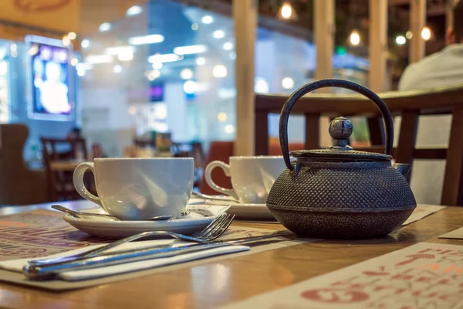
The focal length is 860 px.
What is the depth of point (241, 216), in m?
0.99
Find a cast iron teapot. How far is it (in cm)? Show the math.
Position in the image: (339, 181)
Edge pixels: (282, 108), (386, 233)
Span in the image = √((386 - 282)² + (233 - 108)²) = 163 px
Real span ≈ 15.1 cm
Distance from the camera = focal length · real span / span in the image = 860 · 15.1 / 163 = 79.7 cm
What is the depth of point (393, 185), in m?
0.80
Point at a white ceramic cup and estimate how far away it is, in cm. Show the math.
Position in the image: (138, 185)
Edge pixels: (75, 185), (192, 187)
Span in the image = √((192 - 75)² + (187 - 185)²) = 117 px
Real span ≈ 11.4 cm
Distance from the camera = focal length · real span / span in the image = 860 · 11.4 / 117 = 83.8 cm
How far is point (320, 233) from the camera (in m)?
0.80
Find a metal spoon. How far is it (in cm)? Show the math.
Position in the image: (103, 215)
Edge pixels: (52, 206), (169, 219)
Span in the image = √((169 - 52)² + (219 - 206)²) = 118 px
Real span ≈ 12.2 cm
Distance from the camera = focal length · real span / span in the image = 860 · 12.2 / 118 = 88.9 cm
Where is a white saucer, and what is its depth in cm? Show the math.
Position in the image: (136, 225)
Edge pixels: (68, 222), (214, 216)
Span in the image = √((214 - 68)² + (222 - 216)²) = 146 px
Real span ≈ 13.7 cm
Distance from the camera = focal length · real span / span in the image = 860 · 13.7 / 146 = 80.7 cm
